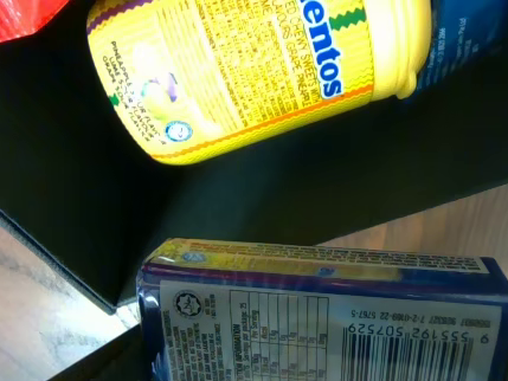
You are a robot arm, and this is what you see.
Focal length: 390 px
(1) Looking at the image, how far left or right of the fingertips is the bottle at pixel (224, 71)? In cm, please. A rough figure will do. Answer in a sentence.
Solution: Centering the tool tip on the bottle at pixel (224, 71) calls for a sideways translation of 2 centimetres to the left.
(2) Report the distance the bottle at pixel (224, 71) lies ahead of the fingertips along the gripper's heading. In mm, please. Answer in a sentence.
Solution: In the gripper's forward direction, the gap from the tips to the bottle at pixel (224, 71) measures 35 millimetres.
